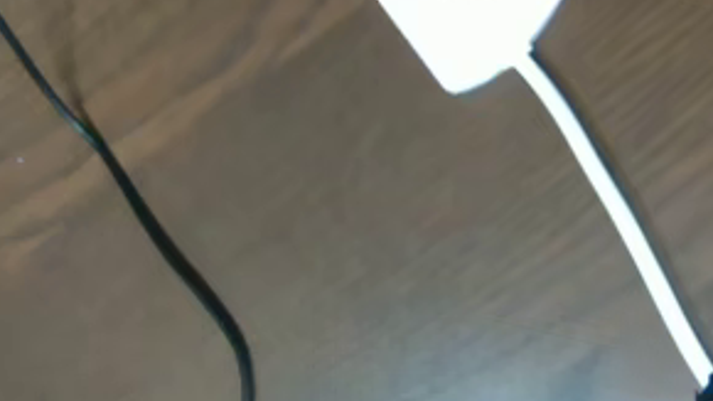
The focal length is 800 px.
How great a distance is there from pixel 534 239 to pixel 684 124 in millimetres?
77

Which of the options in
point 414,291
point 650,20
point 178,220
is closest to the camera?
point 650,20

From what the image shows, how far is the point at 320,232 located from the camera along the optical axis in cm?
37.2

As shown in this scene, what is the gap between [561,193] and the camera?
34.6cm

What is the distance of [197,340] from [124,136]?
107 mm

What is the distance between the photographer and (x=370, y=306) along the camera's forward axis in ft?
1.207

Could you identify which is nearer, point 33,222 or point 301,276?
point 301,276

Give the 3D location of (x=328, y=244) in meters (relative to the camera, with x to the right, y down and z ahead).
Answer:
(-0.014, 0.020, 0.371)

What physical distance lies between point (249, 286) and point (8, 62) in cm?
17.7

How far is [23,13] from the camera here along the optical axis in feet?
1.323

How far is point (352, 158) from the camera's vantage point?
0.367 metres

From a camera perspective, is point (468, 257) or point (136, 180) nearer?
point (468, 257)

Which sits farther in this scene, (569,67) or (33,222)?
(33,222)

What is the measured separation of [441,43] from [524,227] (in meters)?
0.087

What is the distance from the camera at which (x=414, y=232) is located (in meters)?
0.362

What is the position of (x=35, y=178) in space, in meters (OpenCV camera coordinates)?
(-0.167, -0.011, 0.405)

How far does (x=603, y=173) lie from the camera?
1.111 feet

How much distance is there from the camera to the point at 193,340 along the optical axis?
38.8cm

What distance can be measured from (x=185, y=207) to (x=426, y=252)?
0.118 m

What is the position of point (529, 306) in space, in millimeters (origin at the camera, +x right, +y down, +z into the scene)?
(73, 44, 352)

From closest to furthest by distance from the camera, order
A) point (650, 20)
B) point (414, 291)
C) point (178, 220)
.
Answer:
point (650, 20) < point (414, 291) < point (178, 220)

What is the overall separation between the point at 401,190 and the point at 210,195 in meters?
0.093

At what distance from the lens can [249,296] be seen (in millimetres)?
381
